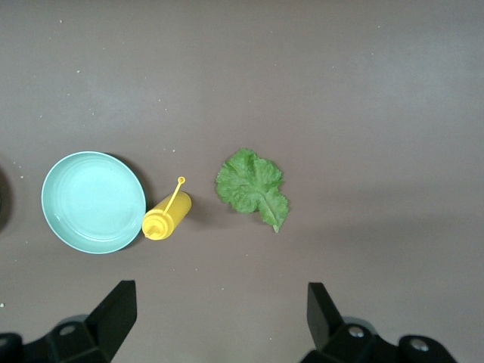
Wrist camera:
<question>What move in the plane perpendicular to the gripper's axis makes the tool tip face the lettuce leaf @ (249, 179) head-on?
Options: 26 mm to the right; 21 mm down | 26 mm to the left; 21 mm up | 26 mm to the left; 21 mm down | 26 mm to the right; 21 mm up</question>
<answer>26 mm to the right; 21 mm up</answer>
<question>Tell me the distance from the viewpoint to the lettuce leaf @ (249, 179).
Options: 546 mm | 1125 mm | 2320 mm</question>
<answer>546 mm</answer>
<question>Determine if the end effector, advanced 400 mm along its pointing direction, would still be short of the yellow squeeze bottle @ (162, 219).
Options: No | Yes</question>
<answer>No</answer>
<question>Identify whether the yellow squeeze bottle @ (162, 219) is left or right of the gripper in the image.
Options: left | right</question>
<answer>left</answer>
